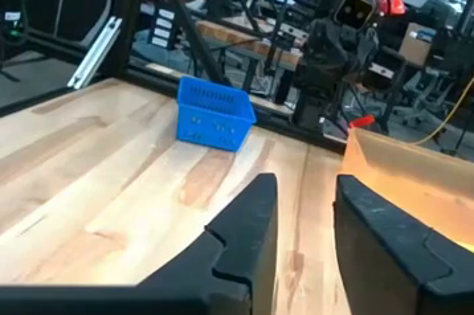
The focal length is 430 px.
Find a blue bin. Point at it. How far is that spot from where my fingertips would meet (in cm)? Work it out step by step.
Where the fingertips would meet: pixel (314, 200), depth ≈ 10.9 cm
Blue bin: pixel (217, 119), depth ≈ 59.8 cm
Forward = object depth − fingertip depth = 59.8 − 10.9 = 48.9 cm
Right of the fingertips ≈ -8.7 cm
Down from the fingertips ≈ -2.9 cm
Distance = √(forward² + right² + down²) = √(48.9² + (-8.7)² + (-2.9)²) = 49.8 cm
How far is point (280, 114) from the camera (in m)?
0.799
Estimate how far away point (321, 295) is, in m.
0.380
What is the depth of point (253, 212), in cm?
8.2
